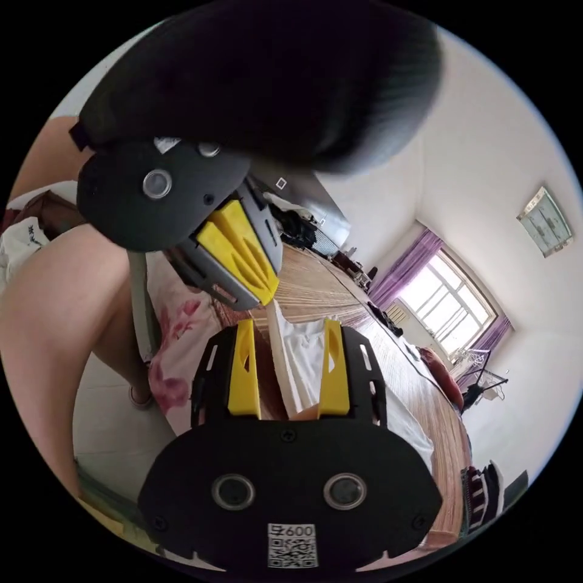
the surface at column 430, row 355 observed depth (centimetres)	139.9
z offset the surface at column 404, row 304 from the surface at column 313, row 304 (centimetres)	323.3
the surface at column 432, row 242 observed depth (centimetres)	335.2
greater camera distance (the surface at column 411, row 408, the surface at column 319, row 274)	surface at column 319, row 274
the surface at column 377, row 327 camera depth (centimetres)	111.5
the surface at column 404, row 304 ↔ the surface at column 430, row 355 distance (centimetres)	288.3
